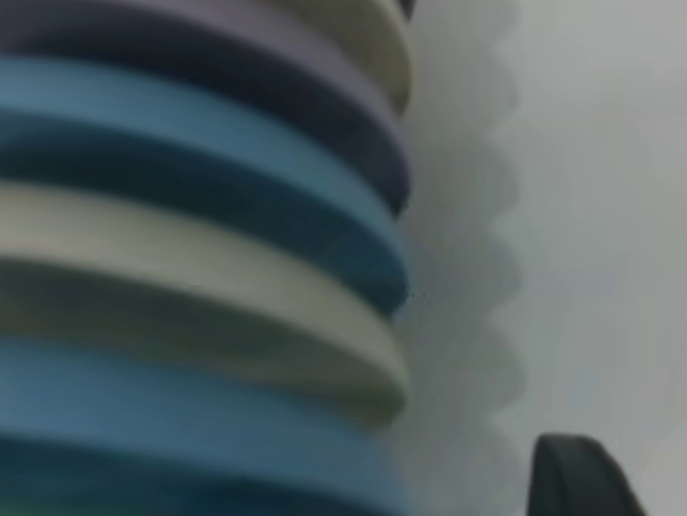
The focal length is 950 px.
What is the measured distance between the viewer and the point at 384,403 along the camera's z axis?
0.28 metres

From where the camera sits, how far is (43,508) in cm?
20.4

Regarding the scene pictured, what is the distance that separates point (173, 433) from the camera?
0.676 feet

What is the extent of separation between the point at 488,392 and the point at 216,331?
0.15 meters

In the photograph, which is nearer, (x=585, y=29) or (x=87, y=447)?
(x=87, y=447)

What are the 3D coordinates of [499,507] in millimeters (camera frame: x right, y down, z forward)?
(53, 86, 333)

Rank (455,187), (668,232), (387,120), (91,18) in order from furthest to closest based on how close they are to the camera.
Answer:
(455,187), (668,232), (387,120), (91,18)

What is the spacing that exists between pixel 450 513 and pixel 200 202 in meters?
0.16

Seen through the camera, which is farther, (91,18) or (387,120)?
(387,120)

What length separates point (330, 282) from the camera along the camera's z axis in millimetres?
252

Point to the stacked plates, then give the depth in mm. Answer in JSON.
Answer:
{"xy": [104, 244], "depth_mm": 212}

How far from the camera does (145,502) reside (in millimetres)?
216

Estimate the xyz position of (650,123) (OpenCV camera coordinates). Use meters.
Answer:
(0.109, -0.048, 0.351)

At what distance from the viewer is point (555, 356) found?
34.0cm

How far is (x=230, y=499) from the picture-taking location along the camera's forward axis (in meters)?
0.22

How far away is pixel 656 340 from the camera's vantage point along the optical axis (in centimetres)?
32.6

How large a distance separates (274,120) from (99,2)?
53 millimetres

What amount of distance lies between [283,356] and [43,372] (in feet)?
0.20
